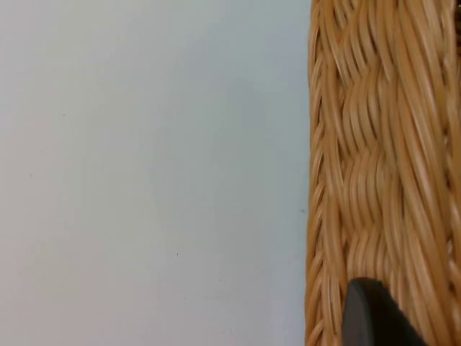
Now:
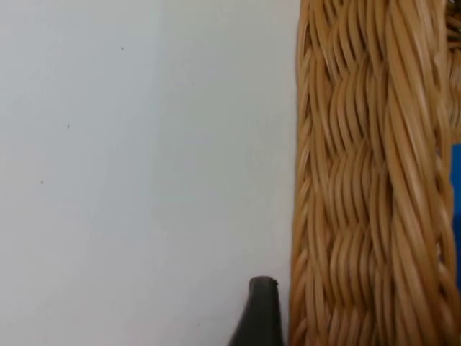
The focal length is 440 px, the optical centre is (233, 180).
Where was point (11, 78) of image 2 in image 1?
[4, 134]
